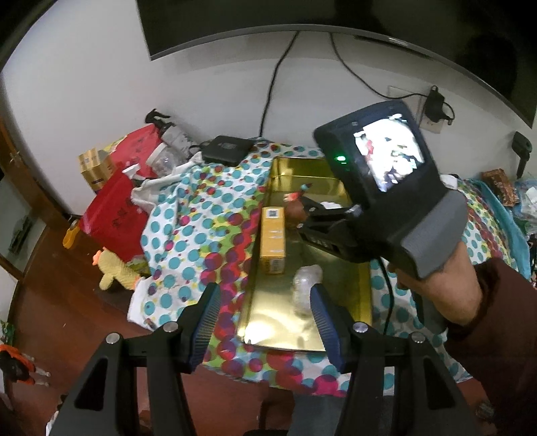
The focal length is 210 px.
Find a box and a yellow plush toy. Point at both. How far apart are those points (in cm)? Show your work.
Box: at (273, 221), depth ≈ 28.7 cm
Yellow plush toy: at (112, 267), depth ≈ 43.2 cm
Gap in the image plane ≈ 42.9 cm
Depth gap = 43.2 - 28.7 = 14.5 cm
Straight-line distance = sqrt(gap in the image plane^2 + depth gap^2) = sqrt(42.9^2 + 14.5^2) = 45.3 cm
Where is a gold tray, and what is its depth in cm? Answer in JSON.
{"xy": [269, 321], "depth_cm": 25.5}
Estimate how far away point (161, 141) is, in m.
0.477
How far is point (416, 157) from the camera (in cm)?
10.9
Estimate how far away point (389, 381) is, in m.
0.183
